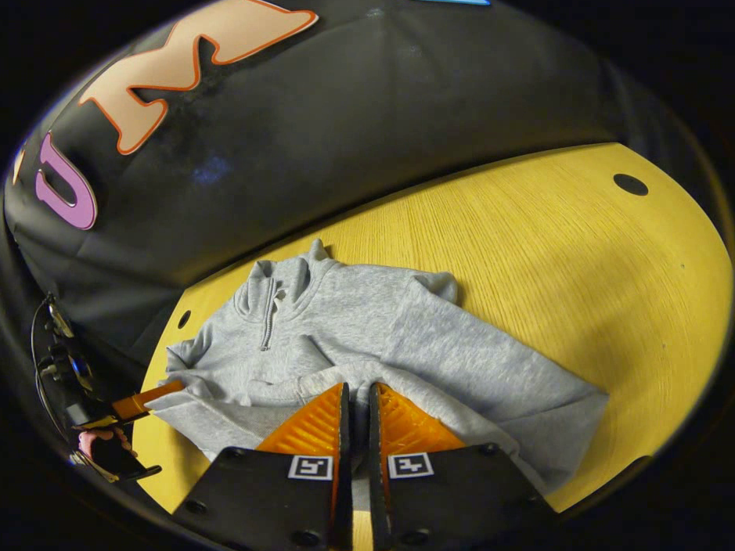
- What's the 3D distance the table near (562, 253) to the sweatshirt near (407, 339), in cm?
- My estimate is 17.1 centimeters.
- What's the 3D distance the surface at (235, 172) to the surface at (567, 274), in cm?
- My estimate is 43.5 centimeters.
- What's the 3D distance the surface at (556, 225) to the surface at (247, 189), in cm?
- My estimate is 41.6 centimeters.
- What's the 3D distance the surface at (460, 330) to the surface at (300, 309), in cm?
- My estimate is 17.1 centimeters.
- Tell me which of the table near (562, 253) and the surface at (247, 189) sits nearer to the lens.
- The closer one is the table near (562, 253).
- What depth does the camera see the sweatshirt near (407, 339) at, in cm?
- Close to 16.0 centimeters.
